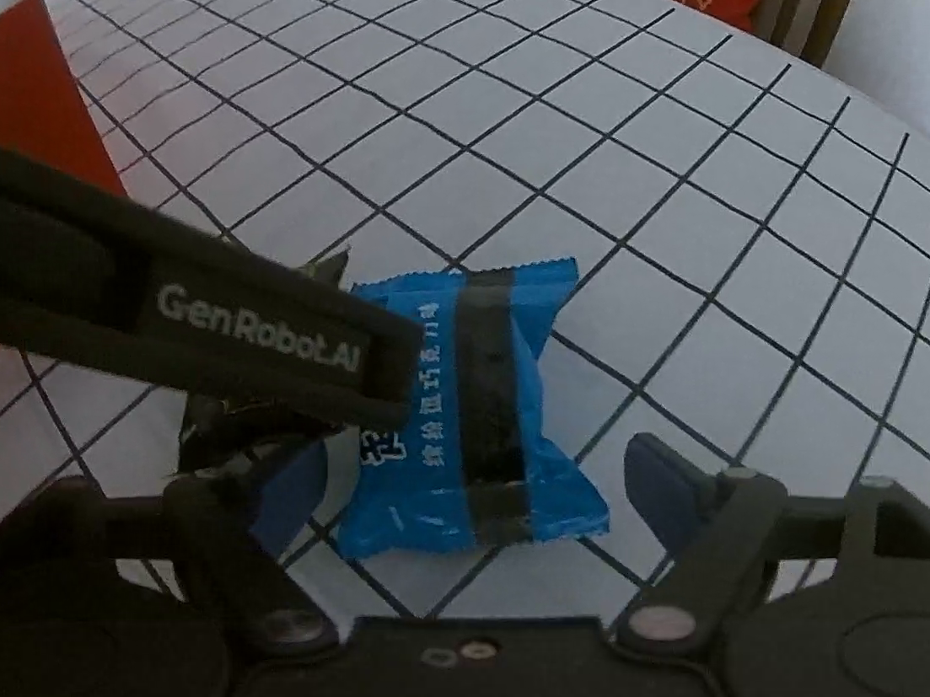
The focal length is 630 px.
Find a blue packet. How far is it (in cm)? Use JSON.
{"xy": [472, 474], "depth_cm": 14.3}
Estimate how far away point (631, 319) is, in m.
0.204
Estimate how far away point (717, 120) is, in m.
0.270
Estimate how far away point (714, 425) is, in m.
0.182
